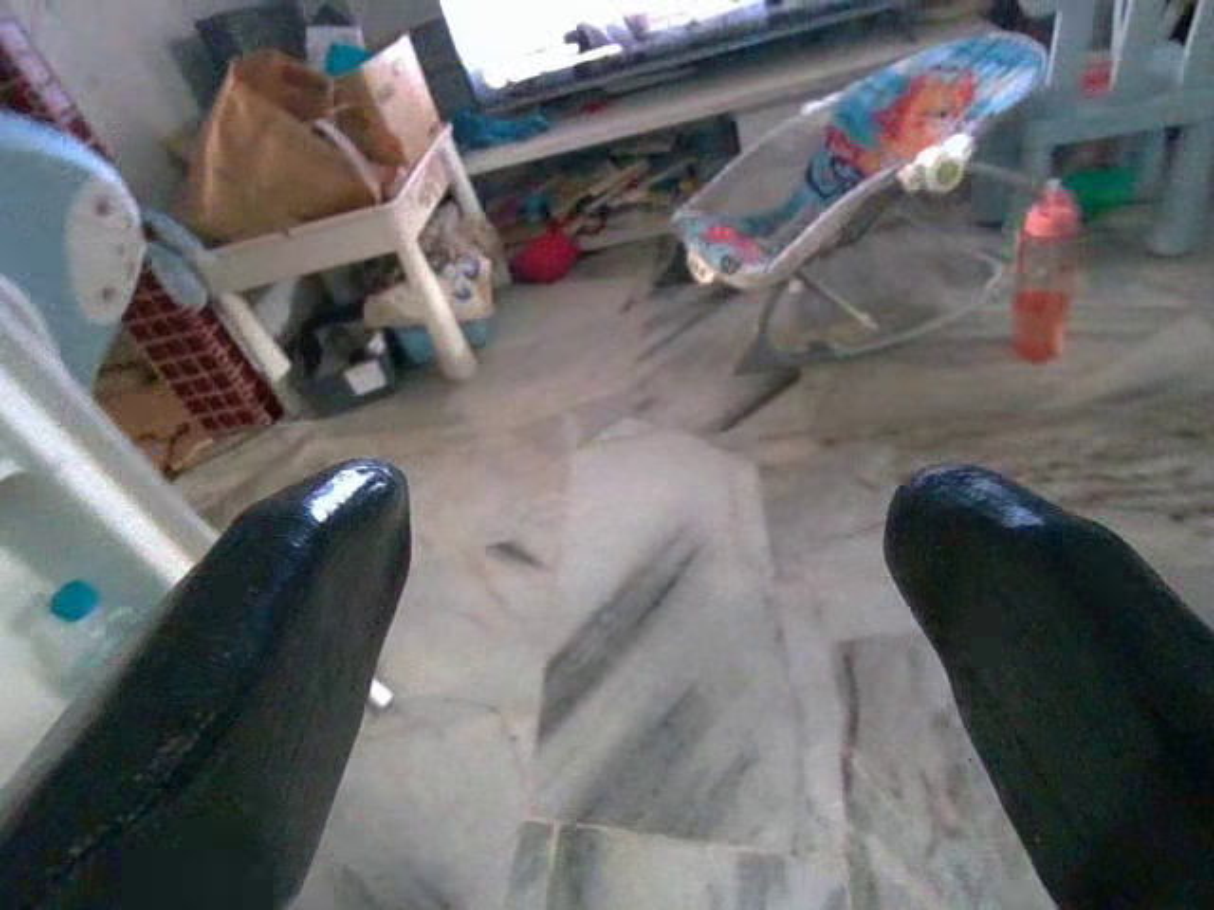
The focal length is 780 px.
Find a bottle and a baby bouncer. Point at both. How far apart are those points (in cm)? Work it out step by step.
Bottle: pixel (1048, 245), depth ≈ 110.3 cm
Baby bouncer: pixel (869, 146), depth ≈ 145.7 cm
Difference across the image ≈ 31.4 cm
Depth difference = 145.7 - 110.3 = 35.4 cm
Total distance = √(difference across the image² + depth difference²) = √(31.4² + 35.4²) = 47.3 cm
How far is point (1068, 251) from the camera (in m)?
1.11
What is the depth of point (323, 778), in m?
0.08
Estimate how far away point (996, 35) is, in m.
1.34
